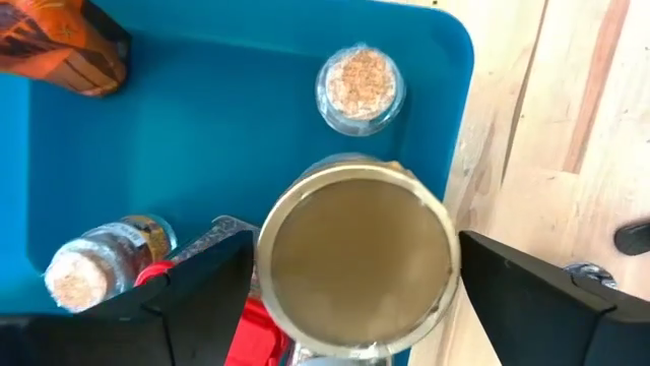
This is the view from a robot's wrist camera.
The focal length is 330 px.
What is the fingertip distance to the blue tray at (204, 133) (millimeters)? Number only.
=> 136
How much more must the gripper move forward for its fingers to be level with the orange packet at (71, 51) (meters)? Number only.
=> 0.077
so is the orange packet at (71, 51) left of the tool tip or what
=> Yes
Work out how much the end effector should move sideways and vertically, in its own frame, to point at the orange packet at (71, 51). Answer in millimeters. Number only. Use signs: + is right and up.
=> (-137, 63)
